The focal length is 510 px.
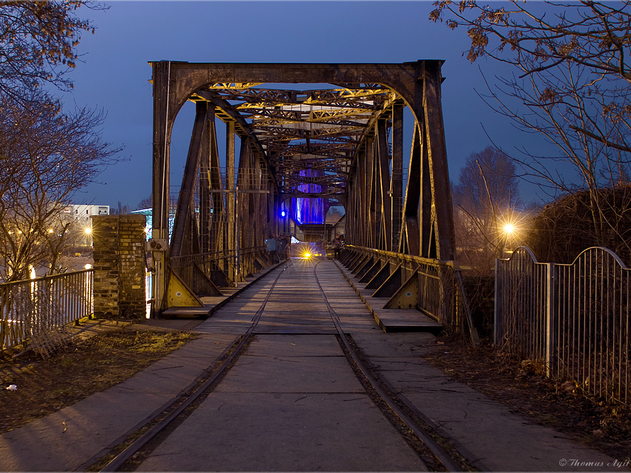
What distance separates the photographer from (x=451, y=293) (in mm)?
9413

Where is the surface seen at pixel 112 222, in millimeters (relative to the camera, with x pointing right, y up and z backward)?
(-4279, 301, -10552)

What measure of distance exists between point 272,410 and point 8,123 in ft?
23.0

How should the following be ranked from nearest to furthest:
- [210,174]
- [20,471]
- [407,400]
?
[20,471]
[407,400]
[210,174]

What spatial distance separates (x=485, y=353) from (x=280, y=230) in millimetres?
41746

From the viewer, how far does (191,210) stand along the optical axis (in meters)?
13.5

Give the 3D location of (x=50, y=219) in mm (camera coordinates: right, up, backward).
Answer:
(-5955, 385, -11222)

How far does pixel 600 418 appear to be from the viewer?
4.69 metres

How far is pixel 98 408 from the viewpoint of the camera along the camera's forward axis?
5.06 m

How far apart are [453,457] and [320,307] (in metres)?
10.1

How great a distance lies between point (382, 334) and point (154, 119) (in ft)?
24.5

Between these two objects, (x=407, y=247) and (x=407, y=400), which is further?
(x=407, y=247)

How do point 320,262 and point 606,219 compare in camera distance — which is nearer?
point 606,219

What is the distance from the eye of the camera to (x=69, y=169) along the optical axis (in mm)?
11273

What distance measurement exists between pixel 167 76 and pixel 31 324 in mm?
7485

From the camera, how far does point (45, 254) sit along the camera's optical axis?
11588 millimetres

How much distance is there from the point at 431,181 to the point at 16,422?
8.83m

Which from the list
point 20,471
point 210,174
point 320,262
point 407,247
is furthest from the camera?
point 320,262

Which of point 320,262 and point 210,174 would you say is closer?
point 210,174

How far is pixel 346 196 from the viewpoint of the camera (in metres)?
50.5

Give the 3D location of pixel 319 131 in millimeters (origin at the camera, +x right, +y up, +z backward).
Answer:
(182, 5674, -27360)

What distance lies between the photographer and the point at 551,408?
511 cm

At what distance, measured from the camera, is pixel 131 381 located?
6152 mm
